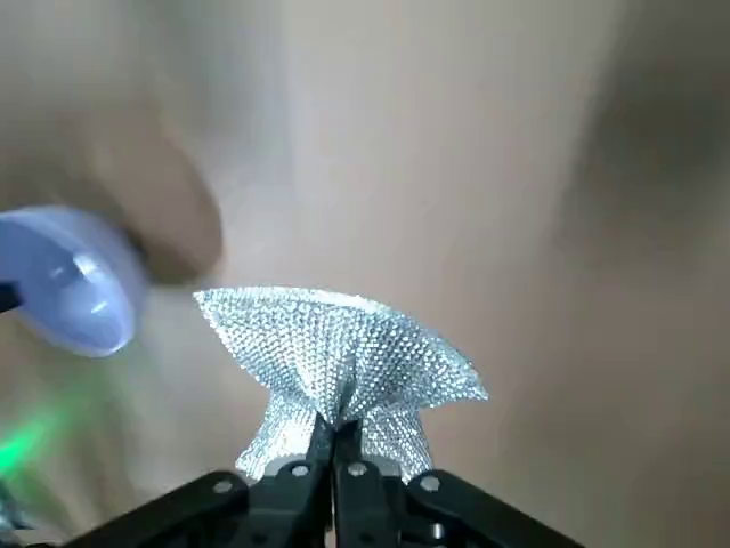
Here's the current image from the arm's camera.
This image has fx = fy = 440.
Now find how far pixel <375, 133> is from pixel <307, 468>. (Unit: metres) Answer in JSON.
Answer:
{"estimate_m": 0.232}
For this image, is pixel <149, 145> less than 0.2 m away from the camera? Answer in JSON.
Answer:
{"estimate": false}
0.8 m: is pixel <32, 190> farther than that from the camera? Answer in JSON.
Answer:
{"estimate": false}
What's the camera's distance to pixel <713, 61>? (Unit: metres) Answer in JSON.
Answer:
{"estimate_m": 0.225}
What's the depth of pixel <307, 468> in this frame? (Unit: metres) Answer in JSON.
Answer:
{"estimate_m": 0.108}
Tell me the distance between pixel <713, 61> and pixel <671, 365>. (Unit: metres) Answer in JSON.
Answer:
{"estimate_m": 0.202}
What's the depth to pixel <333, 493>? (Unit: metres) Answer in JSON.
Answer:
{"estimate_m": 0.119}
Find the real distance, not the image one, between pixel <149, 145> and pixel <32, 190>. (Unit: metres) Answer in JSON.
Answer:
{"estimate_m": 0.156}
